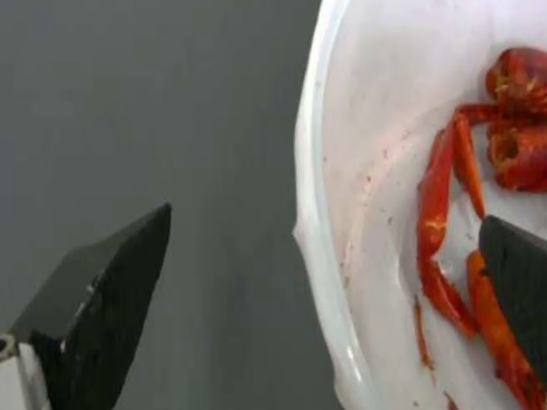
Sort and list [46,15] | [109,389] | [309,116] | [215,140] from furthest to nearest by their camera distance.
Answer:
[46,15], [215,140], [309,116], [109,389]

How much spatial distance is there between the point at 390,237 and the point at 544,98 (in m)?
0.087

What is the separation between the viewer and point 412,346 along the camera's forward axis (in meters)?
0.172

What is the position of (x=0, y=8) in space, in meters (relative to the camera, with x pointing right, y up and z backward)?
(-0.184, 0.099, -0.283)

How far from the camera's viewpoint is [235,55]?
0.857 feet

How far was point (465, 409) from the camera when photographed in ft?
0.529

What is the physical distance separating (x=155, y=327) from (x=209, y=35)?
0.149 m

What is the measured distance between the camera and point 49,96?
9.89 inches

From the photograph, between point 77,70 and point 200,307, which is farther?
point 77,70

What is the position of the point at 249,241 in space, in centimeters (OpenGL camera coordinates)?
(-1.2, -1.4, -20.9)

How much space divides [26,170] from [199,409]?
0.467 feet

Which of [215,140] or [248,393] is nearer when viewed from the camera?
[248,393]

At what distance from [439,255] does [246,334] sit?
0.306 ft

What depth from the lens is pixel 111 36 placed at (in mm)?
272

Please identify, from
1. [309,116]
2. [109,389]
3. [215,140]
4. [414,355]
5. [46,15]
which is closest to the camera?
[109,389]

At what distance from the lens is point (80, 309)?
84 millimetres

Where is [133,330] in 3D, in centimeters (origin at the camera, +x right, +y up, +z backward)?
(-3.7, -2.5, -10.6)

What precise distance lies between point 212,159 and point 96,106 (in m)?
0.077

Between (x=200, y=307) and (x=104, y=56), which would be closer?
(x=200, y=307)

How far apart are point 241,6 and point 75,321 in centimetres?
23.1

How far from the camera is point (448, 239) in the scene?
0.183 meters

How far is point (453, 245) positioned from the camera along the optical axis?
182 mm

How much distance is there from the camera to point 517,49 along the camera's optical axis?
191mm
